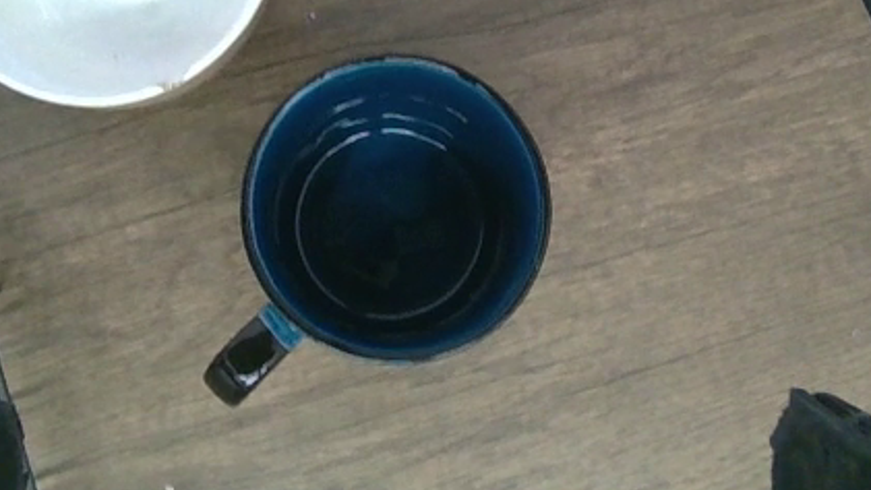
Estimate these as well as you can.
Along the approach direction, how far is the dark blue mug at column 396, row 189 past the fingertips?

8.0 inches

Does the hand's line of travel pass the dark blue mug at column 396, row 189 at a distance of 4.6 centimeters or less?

no

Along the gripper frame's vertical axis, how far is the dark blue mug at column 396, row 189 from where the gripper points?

2.9 inches down

